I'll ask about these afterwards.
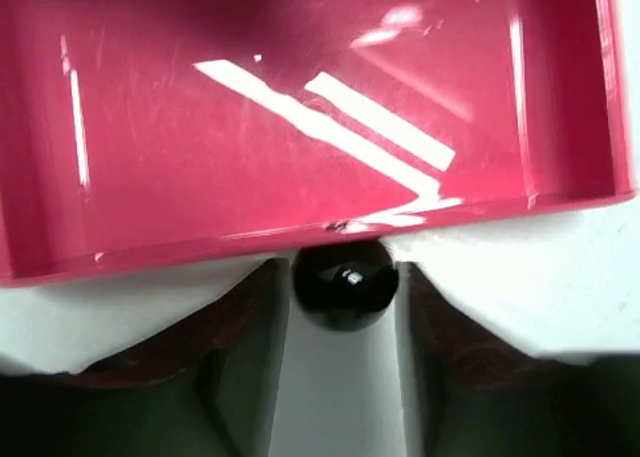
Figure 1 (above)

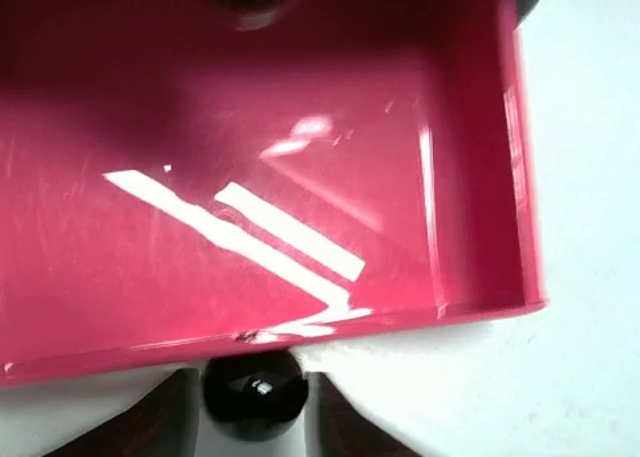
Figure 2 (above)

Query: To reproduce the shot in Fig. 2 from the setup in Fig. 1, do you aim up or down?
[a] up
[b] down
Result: a
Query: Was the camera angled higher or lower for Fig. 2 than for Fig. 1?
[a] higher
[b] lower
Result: a
